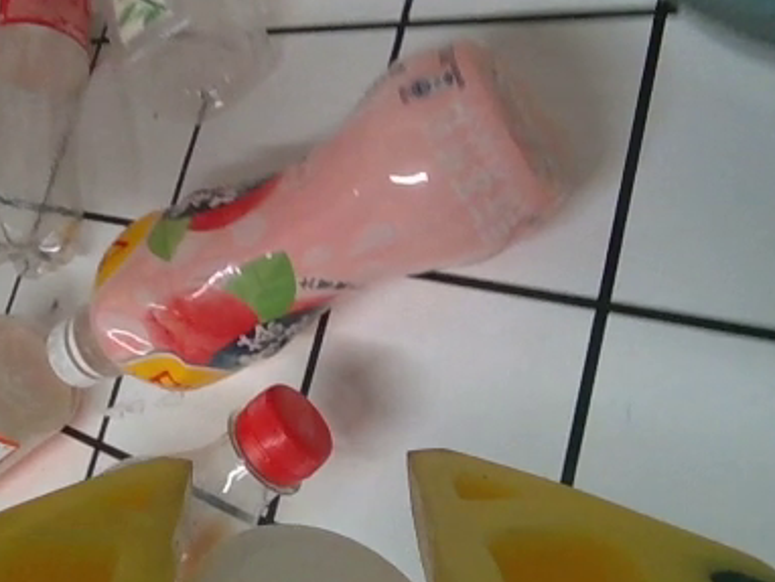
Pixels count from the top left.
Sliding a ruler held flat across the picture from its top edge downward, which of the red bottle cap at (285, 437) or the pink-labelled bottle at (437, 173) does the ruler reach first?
the pink-labelled bottle
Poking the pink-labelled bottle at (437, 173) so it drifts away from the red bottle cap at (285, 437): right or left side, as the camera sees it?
left
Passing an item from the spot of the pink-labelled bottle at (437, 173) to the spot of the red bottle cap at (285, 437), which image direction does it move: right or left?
left
